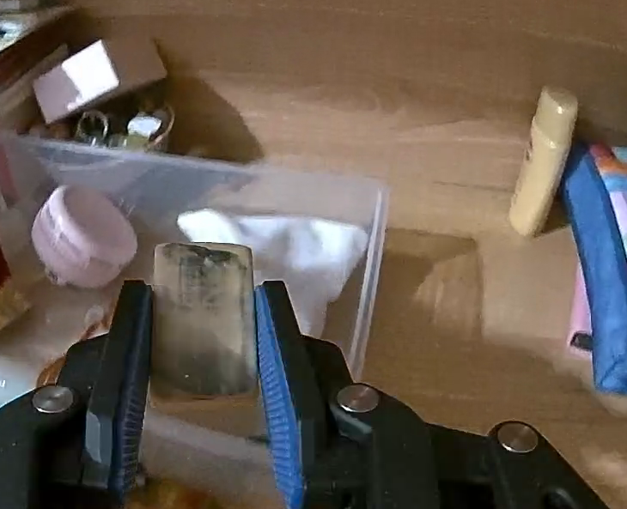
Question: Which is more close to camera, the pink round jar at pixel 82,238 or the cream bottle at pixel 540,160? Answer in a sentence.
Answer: From the camera's viewpoint, the closer of the pink round jar at pixel 82,238 and the cream bottle at pixel 540,160 is the pink round jar.

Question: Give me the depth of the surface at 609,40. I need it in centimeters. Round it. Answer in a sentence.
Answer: The surface at 609,40 appears at a camera distance of 30 cm.

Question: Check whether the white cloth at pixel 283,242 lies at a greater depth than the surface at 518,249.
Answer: No.

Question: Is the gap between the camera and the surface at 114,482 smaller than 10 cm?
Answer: Yes.

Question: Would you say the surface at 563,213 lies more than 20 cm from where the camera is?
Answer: Yes.

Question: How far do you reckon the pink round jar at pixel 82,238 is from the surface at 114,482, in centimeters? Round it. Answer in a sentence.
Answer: The real-world distance between the pink round jar at pixel 82,238 and the surface at 114,482 is approximately 23 cm.

